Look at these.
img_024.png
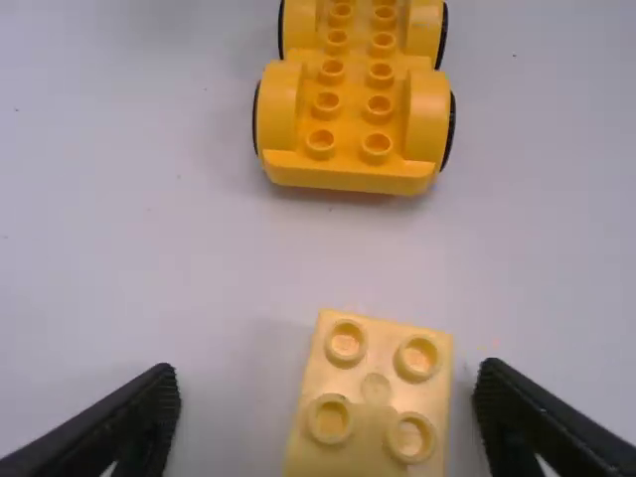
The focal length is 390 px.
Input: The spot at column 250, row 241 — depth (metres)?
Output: around 0.125 m
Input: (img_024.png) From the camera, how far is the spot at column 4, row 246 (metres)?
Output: around 0.125 m
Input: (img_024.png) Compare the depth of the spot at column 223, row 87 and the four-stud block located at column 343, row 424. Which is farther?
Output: the spot at column 223, row 87
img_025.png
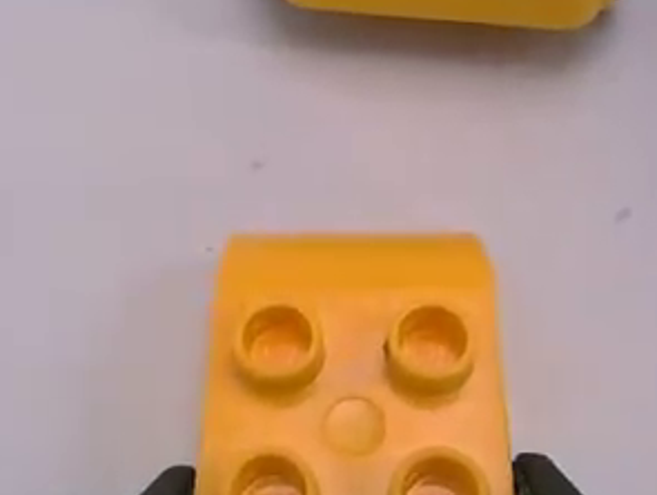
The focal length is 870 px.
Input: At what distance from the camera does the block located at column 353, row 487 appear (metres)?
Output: around 0.088 m
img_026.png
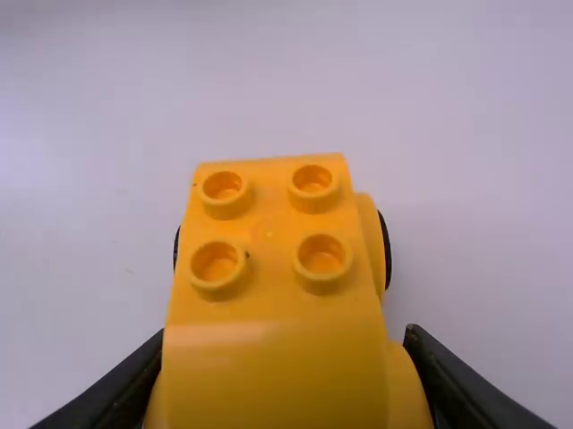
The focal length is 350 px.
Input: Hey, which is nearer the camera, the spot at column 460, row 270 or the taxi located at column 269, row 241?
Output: the taxi located at column 269, row 241
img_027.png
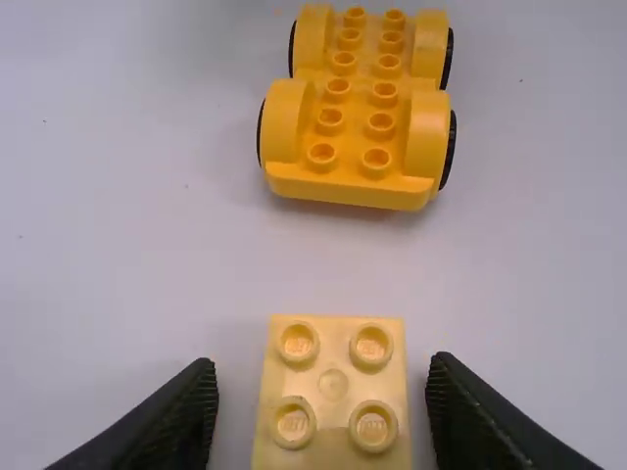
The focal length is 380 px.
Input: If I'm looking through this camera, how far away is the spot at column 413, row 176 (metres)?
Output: around 0.114 m
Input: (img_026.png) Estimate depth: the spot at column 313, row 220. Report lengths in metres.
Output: around 0.070 m
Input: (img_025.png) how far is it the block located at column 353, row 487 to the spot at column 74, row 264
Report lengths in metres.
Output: around 0.060 m
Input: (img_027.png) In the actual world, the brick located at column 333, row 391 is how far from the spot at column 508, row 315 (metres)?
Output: around 0.060 m
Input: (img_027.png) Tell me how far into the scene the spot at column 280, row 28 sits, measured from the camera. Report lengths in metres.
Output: around 0.195 m
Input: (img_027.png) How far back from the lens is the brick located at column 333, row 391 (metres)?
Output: around 0.082 m
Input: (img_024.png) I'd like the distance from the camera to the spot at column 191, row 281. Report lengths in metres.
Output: around 0.118 m
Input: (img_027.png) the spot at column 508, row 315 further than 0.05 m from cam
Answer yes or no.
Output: yes
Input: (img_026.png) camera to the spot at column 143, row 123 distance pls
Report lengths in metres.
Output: around 0.196 m
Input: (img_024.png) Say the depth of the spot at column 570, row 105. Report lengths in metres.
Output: around 0.153 m
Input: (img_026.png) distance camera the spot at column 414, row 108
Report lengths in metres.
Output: around 0.172 m
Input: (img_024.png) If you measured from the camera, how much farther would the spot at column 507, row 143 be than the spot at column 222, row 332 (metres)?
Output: around 0.033 m
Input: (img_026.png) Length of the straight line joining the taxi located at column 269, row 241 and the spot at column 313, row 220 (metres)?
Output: around 0.010 m
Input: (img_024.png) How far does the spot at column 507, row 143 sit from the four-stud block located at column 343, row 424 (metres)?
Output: around 0.117 m
